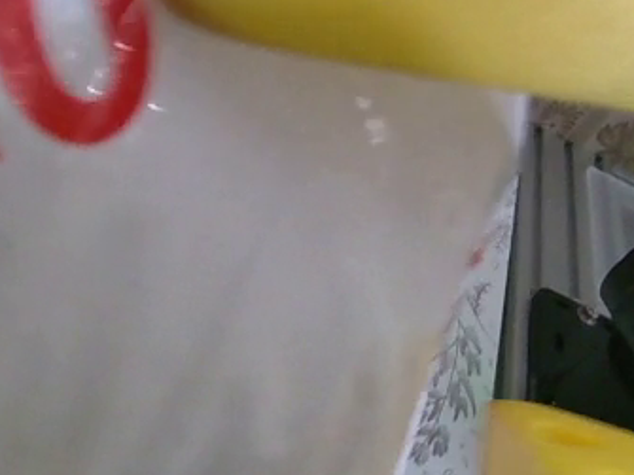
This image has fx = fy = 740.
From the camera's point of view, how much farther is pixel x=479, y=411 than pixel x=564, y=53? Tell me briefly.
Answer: From the camera, pixel x=479, y=411 is more distant than pixel x=564, y=53 by 38.3cm.
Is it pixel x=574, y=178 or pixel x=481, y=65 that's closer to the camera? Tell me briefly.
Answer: Of pixel x=574, y=178 and pixel x=481, y=65, the one in front from the camera's view is pixel x=481, y=65.
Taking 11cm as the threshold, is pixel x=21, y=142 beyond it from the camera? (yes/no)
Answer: no
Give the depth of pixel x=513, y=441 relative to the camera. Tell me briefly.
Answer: In this image, the depth of pixel x=513, y=441 is roughly 8.3cm.
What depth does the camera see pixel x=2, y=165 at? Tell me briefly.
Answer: In this image, the depth of pixel x=2, y=165 is roughly 4.6cm.
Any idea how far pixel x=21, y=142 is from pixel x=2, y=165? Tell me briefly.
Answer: The direct distance between pixel x=21, y=142 and pixel x=2, y=165 works out to 0.2cm.
